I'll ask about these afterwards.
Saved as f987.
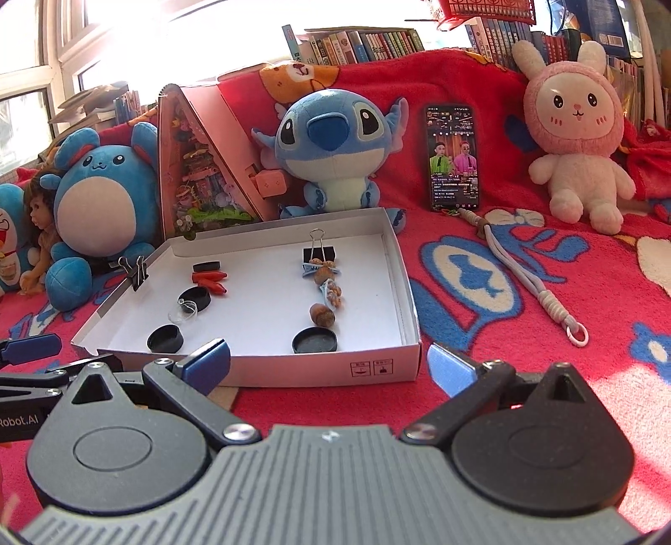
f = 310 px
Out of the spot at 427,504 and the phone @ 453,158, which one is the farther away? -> phone @ 453,158
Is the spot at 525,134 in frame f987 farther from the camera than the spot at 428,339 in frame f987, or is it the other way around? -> spot at 525,134 in frame f987
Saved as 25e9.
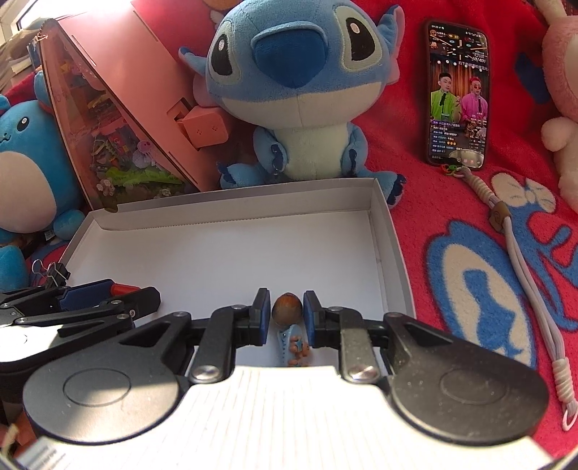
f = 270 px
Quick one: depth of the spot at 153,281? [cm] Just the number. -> 20.4
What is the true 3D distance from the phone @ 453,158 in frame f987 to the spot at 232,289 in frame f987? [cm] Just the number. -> 34.6
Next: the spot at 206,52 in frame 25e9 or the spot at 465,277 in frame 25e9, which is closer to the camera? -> spot at 465,277 in frame 25e9
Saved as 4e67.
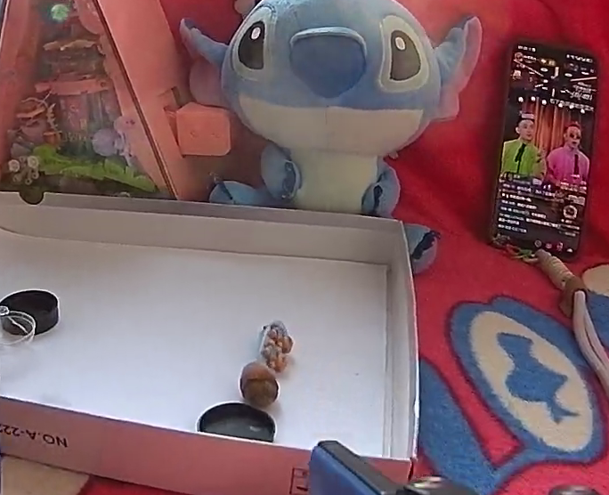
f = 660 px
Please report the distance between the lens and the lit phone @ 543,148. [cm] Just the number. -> 48.6
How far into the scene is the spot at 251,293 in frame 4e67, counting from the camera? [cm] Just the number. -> 39.3
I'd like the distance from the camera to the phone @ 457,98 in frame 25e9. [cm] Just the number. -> 21.5
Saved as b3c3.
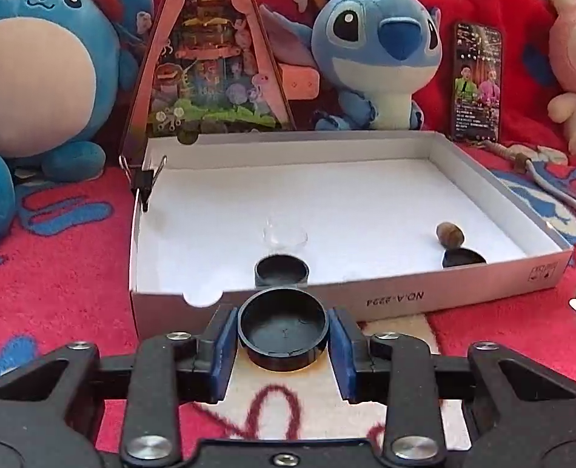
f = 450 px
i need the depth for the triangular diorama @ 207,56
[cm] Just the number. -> 39.9
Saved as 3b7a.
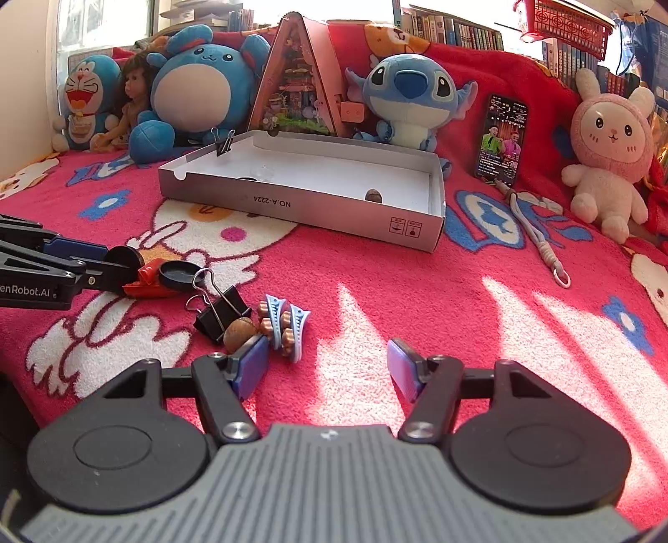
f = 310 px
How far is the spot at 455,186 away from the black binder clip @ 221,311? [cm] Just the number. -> 35.7
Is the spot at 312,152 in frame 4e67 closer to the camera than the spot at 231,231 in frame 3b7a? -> No.
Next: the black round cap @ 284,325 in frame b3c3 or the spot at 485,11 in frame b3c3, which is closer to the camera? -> black round cap @ 284,325 in frame b3c3
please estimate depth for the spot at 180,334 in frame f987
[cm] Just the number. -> 24.9
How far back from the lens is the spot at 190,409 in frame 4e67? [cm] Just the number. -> 29.1
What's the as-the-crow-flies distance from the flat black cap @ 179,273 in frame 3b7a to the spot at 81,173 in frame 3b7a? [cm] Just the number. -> 41.2
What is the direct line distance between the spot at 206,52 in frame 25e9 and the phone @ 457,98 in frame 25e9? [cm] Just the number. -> 26.5
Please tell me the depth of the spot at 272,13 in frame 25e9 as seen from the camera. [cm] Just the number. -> 12.9
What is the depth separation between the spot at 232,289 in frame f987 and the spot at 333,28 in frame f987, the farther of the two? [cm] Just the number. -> 10.2
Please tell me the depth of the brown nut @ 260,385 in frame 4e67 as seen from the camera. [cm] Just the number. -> 29.2
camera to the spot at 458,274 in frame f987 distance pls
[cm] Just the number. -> 27.8
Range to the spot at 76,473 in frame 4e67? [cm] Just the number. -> 24.6
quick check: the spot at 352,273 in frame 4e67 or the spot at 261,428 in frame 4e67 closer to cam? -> spot at 261,428 in frame 4e67
